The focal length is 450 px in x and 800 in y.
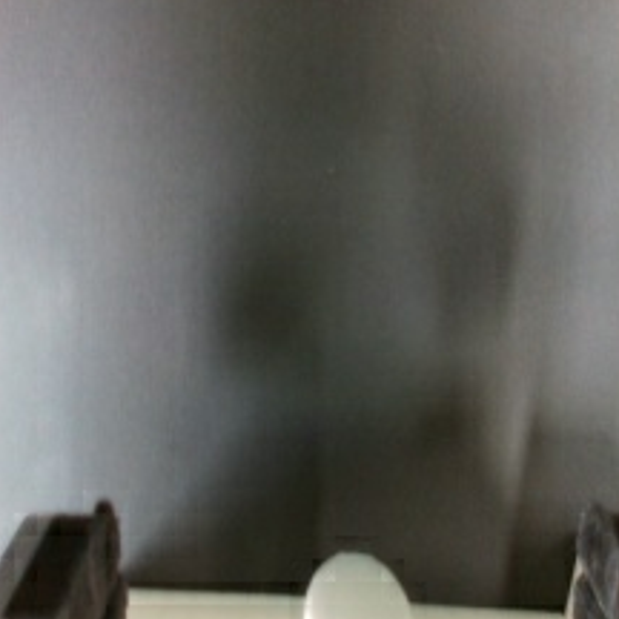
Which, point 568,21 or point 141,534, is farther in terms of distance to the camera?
point 141,534

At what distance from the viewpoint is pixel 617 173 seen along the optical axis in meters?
0.09

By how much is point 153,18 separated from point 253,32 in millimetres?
19

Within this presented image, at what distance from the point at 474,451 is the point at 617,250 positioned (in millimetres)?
40

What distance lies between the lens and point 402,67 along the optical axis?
0.293 feet

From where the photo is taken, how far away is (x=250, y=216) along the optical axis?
0.315 ft

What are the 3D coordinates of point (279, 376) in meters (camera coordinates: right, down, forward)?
(-0.007, 0.009, 0.105)

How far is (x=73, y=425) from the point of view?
10.7 cm

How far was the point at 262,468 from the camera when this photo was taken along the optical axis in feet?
0.36

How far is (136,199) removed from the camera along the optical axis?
3.75 inches

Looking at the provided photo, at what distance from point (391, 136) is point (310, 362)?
3.4 centimetres

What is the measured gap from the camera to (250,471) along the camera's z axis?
0.363 feet

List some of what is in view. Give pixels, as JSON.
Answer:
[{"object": "rounded white bump", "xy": [356, 594]}]

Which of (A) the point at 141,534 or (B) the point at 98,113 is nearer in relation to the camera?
(B) the point at 98,113

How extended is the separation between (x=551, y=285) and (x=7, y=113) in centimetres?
11.6

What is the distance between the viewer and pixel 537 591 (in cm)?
12.0

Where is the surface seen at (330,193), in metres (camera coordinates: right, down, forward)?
(0.005, -0.014, 0.095)
